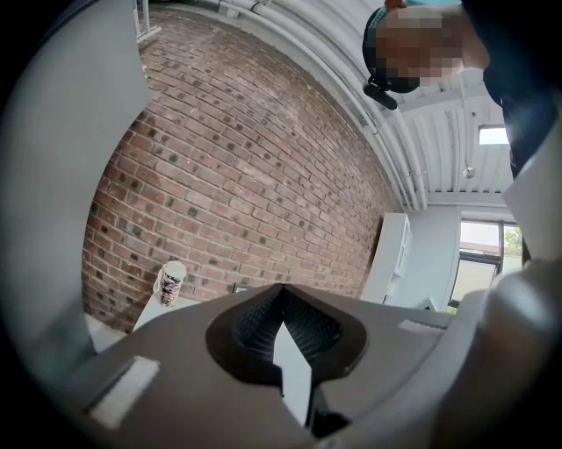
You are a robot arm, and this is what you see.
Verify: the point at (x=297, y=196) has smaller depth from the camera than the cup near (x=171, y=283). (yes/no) No.
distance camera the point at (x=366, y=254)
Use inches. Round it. 49 in.
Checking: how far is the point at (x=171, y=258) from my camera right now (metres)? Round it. 0.46 m.
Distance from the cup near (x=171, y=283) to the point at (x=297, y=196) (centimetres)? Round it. 71 cm.
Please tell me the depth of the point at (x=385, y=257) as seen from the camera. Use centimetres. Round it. 116 cm.
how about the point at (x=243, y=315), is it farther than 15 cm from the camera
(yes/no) No.
